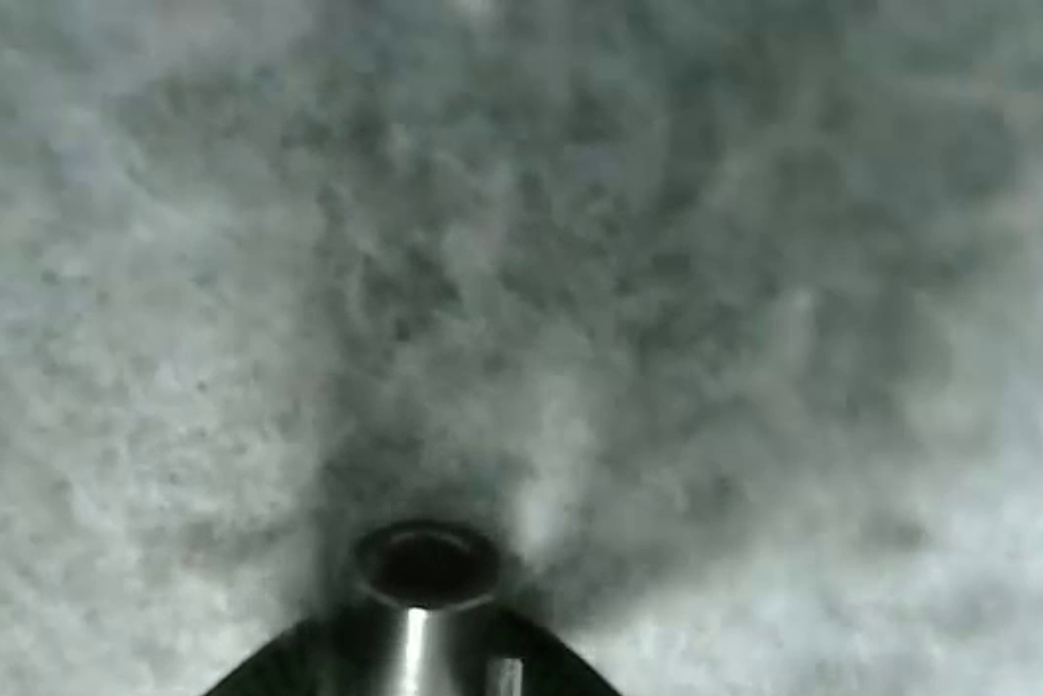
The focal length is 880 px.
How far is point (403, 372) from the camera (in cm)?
10.8
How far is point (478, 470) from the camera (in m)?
0.113
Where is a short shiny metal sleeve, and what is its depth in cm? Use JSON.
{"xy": [413, 628], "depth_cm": 10.6}
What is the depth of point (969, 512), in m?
0.106
